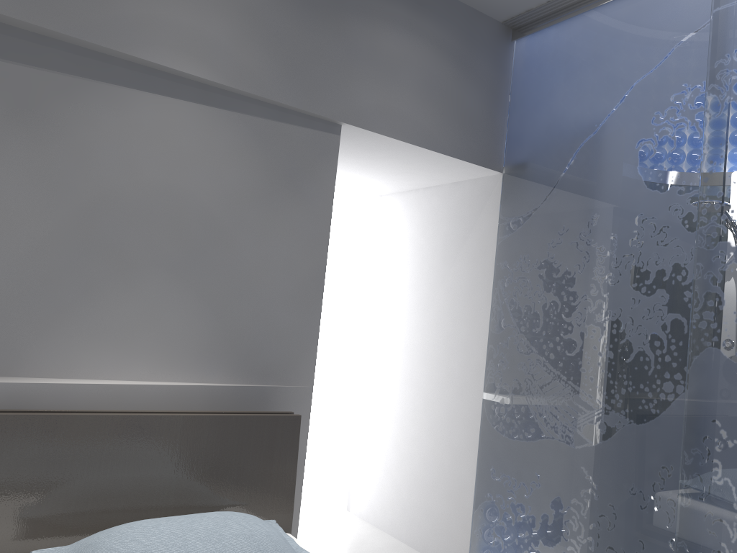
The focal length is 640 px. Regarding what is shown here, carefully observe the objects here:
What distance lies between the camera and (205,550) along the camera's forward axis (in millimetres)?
1666

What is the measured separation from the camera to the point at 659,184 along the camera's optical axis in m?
2.48

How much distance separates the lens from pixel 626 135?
2626 millimetres

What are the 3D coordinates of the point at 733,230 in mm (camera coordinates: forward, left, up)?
(2199, -1256, 160)

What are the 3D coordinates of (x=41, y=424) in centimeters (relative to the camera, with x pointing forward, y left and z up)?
(186, 95, -43)

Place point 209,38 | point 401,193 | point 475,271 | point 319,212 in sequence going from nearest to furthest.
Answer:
point 209,38 < point 319,212 < point 475,271 < point 401,193

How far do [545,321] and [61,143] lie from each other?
2054mm

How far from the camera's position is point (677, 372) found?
7.62ft

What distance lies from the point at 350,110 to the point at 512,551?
2061 mm

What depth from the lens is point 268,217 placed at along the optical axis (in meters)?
2.51

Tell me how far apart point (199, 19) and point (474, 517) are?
2481 millimetres

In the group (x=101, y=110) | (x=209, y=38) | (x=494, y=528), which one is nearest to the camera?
(x=101, y=110)

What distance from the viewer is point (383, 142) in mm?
2899

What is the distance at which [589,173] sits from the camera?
2.75 meters

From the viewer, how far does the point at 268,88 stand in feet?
8.06

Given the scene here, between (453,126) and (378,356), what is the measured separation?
1539 mm

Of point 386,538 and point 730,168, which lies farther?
point 386,538

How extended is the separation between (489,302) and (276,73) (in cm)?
151

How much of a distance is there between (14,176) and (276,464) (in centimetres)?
129

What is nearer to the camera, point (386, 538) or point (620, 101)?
point (620, 101)

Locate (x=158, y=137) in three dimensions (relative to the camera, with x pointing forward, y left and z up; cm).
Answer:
(227, 75, 49)

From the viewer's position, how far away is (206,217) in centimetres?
237

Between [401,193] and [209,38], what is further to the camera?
[401,193]
